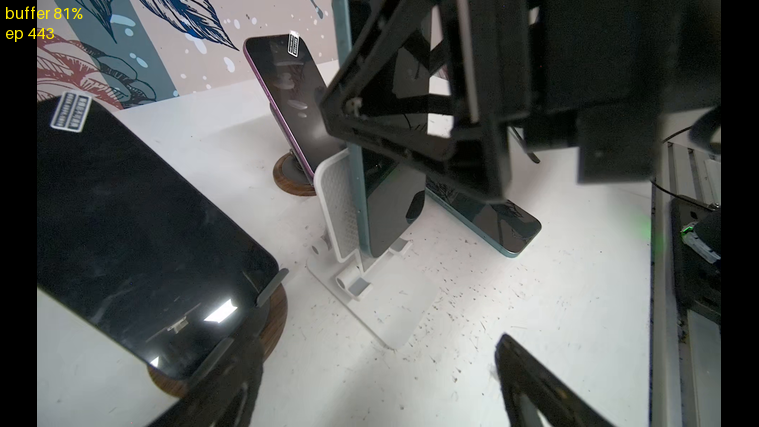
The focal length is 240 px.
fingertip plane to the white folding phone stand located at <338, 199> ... 63 mm
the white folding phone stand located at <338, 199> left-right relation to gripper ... Left
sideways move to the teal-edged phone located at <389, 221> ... 9 mm to the right
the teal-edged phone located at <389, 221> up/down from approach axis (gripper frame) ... 14 mm up
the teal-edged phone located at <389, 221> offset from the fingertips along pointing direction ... 67 mm
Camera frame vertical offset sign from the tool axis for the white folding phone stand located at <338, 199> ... Up
